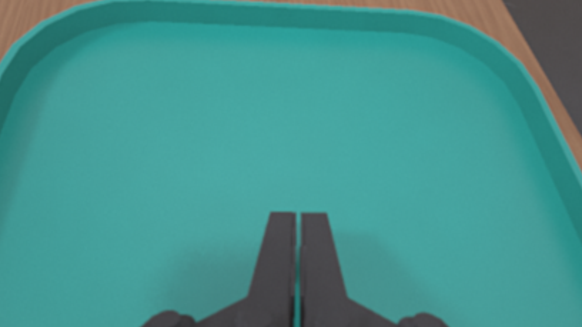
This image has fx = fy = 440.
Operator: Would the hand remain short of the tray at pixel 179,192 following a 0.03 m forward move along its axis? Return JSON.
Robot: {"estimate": false}
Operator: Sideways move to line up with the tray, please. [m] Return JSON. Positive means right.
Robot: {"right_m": -0.036}
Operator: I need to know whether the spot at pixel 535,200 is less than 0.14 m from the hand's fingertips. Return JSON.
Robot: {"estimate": true}
